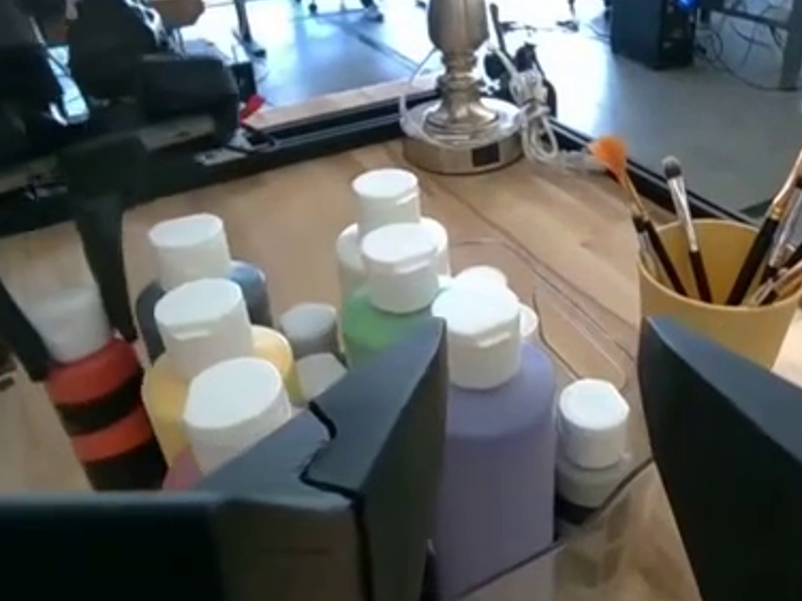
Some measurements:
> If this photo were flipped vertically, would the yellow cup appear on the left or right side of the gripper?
right
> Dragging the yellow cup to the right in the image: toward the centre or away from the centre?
away from the centre
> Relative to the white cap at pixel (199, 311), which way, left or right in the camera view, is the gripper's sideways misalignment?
right
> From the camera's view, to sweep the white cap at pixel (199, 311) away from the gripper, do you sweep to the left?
yes
